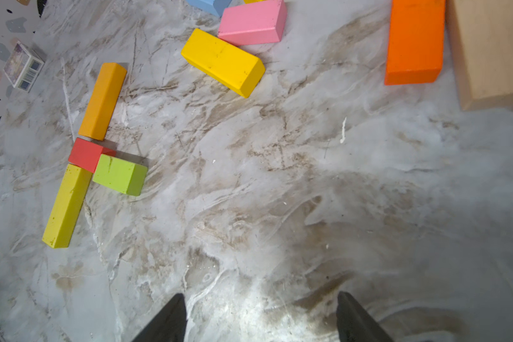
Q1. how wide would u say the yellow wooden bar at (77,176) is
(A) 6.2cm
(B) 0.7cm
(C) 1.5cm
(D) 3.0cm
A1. D

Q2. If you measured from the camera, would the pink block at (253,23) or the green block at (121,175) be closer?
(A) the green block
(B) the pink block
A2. B

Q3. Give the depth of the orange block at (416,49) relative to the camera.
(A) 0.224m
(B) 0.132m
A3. B

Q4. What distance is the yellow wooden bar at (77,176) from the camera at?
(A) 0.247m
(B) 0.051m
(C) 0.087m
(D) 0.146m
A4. A

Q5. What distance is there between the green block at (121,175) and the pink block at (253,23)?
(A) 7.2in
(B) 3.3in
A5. A

